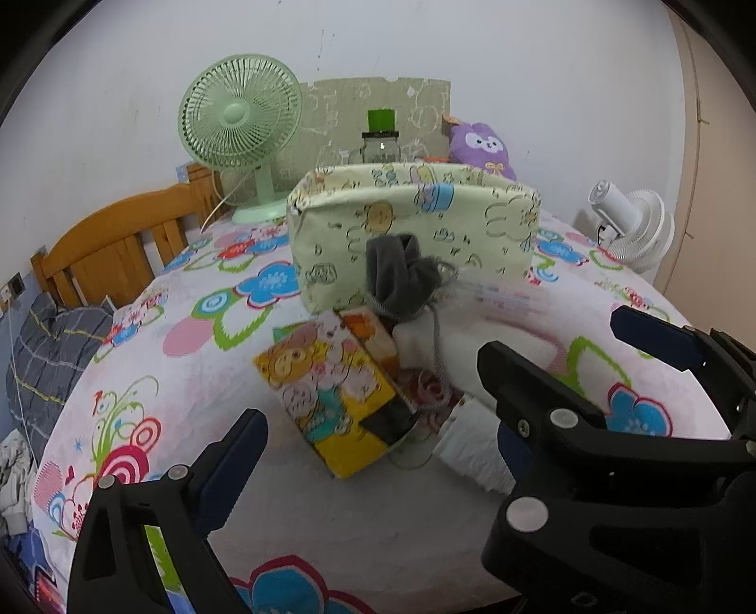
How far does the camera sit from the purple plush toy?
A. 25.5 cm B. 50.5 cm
B.

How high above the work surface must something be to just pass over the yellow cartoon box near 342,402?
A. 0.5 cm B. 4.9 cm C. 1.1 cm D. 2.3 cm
B.

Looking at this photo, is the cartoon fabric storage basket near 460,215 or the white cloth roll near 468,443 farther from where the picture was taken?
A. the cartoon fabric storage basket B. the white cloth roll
A.

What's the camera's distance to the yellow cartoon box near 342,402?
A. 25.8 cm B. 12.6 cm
B.

